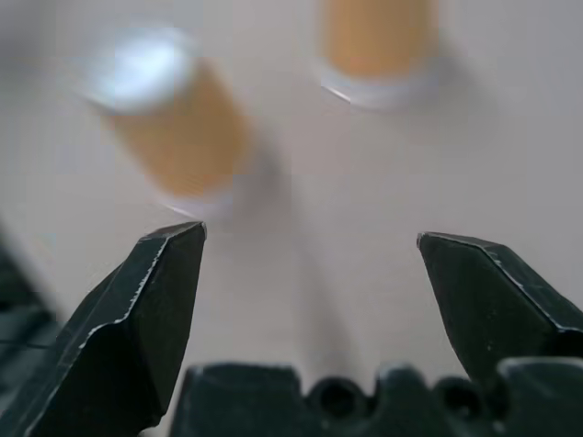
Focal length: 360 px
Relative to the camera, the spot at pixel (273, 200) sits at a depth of 20 centimetres.
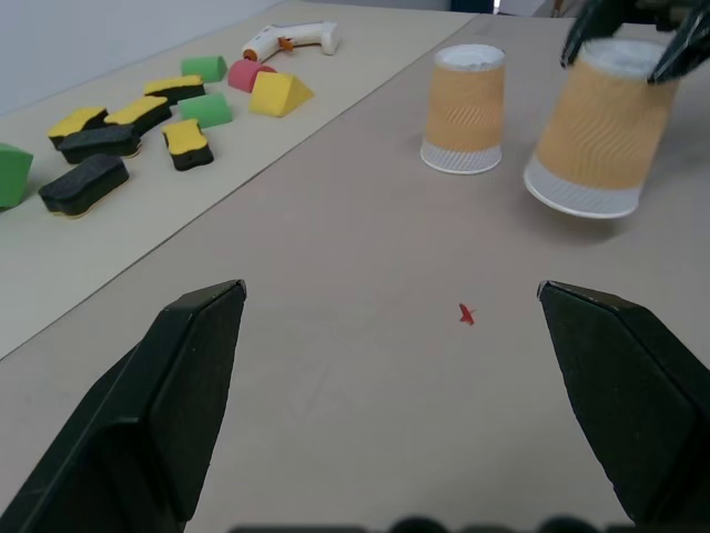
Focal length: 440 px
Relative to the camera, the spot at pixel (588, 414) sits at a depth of 8 centimetres.
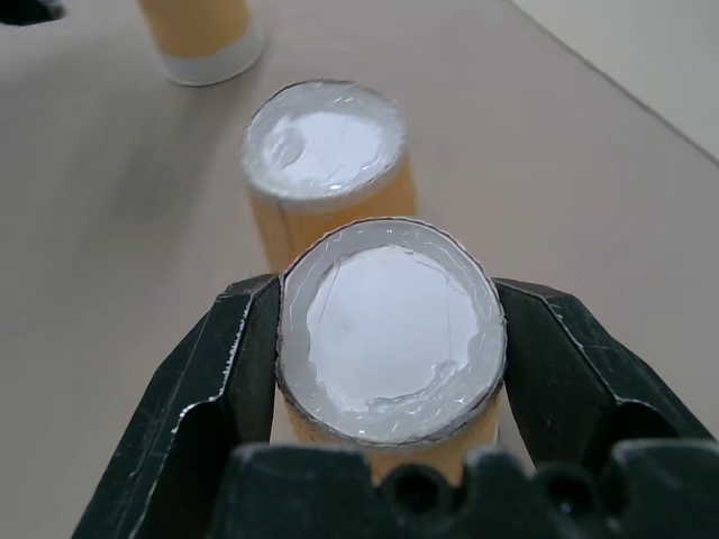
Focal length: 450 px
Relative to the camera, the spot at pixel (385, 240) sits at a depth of 11 centimetres.
